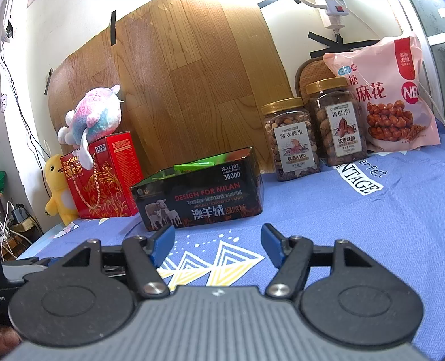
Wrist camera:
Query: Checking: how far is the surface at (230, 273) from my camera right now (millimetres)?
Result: 191
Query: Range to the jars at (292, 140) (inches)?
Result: 14.6
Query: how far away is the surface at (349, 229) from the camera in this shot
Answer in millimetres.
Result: 185
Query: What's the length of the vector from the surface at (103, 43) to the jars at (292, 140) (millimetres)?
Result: 586
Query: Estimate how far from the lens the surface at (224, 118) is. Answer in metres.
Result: 0.481
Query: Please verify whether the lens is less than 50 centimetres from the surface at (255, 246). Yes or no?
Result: Yes
